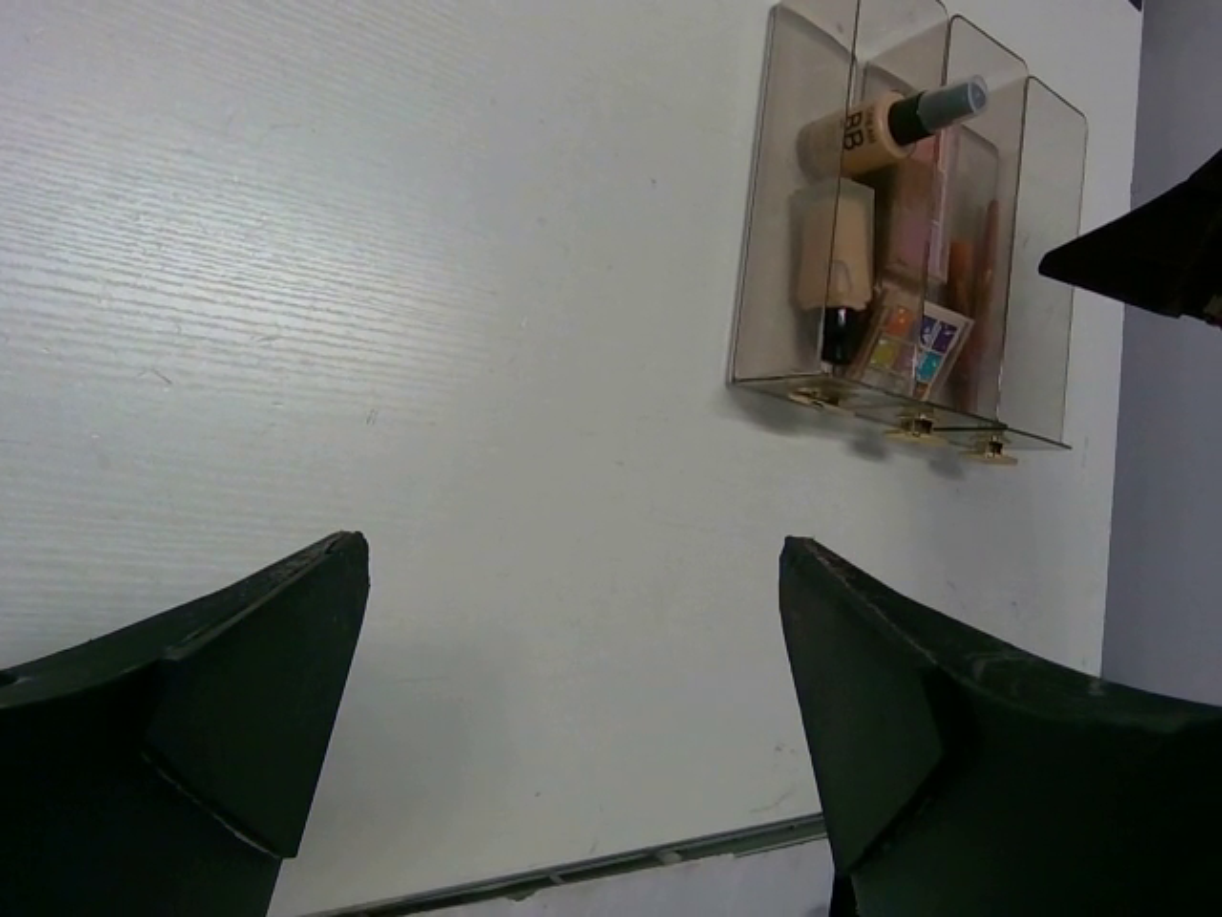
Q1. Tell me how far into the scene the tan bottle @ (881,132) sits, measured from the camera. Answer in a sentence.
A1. That's 15.4 in.

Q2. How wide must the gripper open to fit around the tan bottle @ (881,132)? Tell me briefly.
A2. About 1.3 in.

